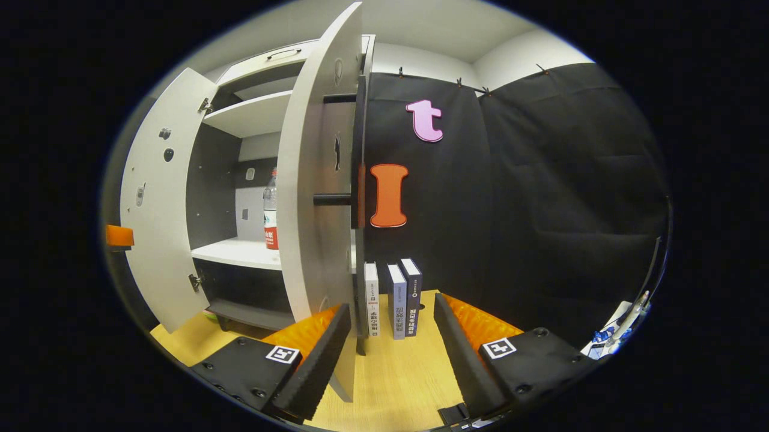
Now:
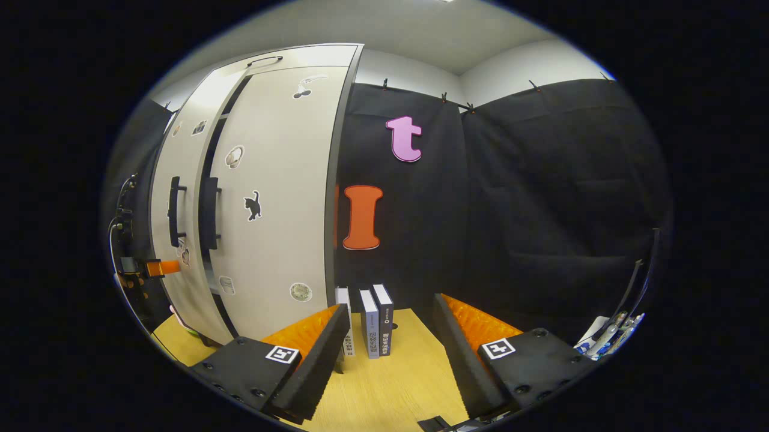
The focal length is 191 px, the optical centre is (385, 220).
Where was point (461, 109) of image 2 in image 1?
[478, 93]
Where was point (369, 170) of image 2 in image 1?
[393, 150]
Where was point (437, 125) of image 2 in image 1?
[456, 108]
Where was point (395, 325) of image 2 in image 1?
[422, 305]
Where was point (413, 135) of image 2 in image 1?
[433, 117]
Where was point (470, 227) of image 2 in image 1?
[496, 207]
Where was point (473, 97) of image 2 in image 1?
[488, 82]
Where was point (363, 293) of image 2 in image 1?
[391, 267]
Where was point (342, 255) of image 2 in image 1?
[370, 232]
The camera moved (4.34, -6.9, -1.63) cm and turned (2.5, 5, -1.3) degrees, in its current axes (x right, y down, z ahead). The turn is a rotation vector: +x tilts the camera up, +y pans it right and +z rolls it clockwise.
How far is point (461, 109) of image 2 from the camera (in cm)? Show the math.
Match in image 1: (478, 93)
Lens distortion: too large to triangulate
Estimated depth ≈ 95.2 cm
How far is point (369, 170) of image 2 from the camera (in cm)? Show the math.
Match in image 1: (393, 150)
Lens distortion: too large to triangulate
Estimated depth ≈ 83.9 cm
